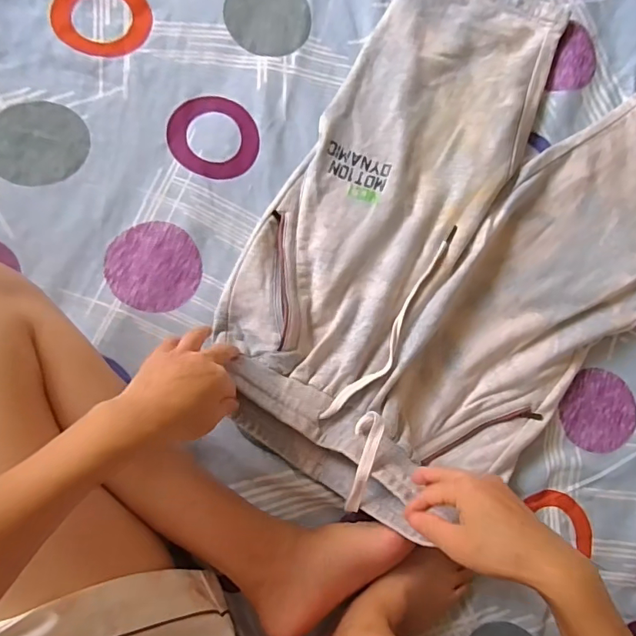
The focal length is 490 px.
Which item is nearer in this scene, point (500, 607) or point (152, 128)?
point (500, 607)

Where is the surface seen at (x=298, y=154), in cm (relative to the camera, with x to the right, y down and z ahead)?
(-1.9, -16.8, 55.1)

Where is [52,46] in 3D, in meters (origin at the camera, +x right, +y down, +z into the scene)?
(-0.269, -0.270, 0.551)

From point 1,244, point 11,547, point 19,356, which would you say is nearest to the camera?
point 11,547

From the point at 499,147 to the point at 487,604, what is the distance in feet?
1.580

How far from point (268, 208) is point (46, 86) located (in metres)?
0.256

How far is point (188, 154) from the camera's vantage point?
54.2cm

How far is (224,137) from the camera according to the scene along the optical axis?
0.548 m

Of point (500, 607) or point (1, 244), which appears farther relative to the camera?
point (1, 244)

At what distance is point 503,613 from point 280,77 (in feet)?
2.022

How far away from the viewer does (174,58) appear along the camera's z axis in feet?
1.846

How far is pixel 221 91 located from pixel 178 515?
0.436 meters

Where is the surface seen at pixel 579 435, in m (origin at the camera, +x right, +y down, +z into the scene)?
(0.289, 0.132, 0.511)

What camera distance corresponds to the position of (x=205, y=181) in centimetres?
53.5

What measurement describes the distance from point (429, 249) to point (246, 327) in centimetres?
20.7

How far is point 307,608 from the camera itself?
39.9 cm

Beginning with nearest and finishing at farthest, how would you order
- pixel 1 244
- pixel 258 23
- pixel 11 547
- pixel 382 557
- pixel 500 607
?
pixel 11 547, pixel 382 557, pixel 500 607, pixel 1 244, pixel 258 23

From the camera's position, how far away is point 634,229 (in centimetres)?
55.4

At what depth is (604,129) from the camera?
22.65 inches

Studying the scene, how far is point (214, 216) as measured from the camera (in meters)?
0.527

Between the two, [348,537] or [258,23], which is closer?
[348,537]

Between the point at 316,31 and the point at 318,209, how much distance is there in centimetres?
20.7

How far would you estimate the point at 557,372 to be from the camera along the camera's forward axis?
0.511 metres
